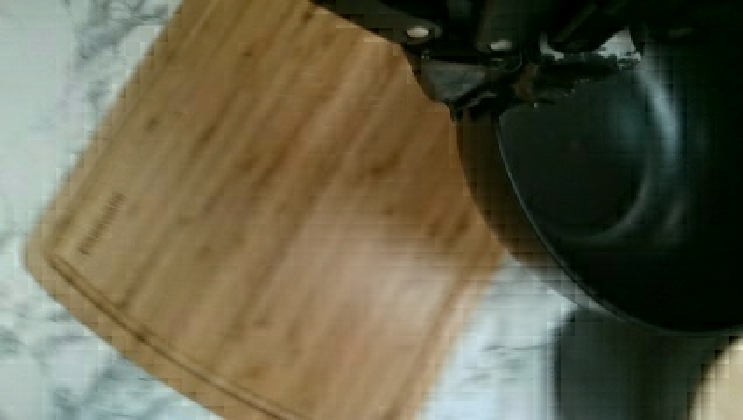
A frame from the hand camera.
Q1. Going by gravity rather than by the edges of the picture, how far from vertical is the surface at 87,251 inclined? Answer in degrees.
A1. 89

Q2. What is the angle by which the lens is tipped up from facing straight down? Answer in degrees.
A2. 5

